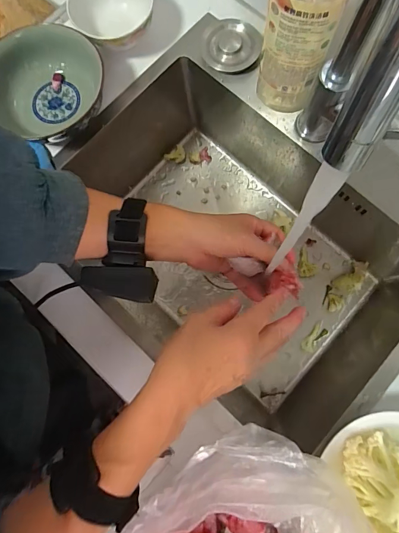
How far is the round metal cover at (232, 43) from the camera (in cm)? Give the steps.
Endpoints: (204, 46), (262, 46)
True size: about 7.9 cm
Apparent size = 262 - 204 = 58 px
Focal length: about 350 px
Depth = focal length * true size / apparent size = 350 * 7.9 / 58 = 47.7 cm
